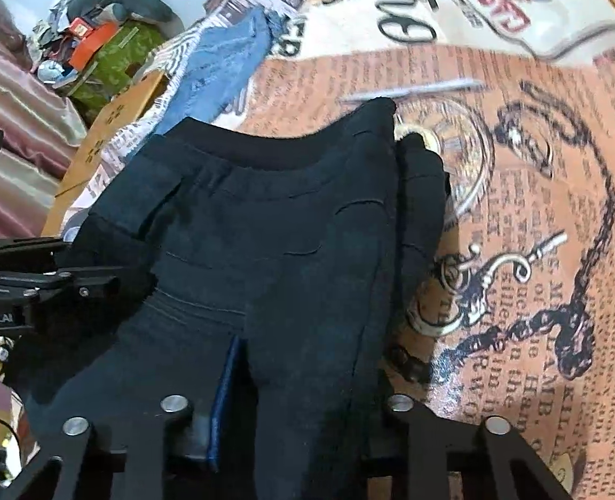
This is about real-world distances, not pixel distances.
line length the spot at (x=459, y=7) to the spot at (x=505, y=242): 277 millimeters
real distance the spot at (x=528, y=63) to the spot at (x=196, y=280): 317 millimeters
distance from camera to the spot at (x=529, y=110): 179 millimeters
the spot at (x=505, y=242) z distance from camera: 144 millimeters
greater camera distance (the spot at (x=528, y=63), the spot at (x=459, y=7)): the spot at (x=459, y=7)
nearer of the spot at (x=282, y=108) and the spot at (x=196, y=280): the spot at (x=196, y=280)
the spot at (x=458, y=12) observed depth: 244 millimeters
